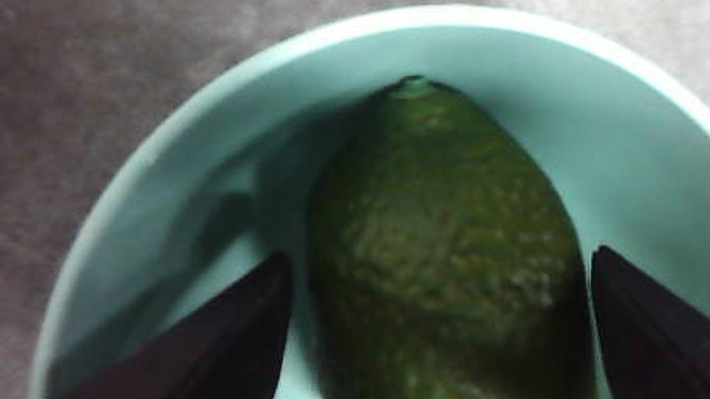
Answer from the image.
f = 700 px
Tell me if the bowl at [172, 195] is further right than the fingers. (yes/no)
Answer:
no
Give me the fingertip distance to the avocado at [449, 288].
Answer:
It measures 2.6 centimeters.
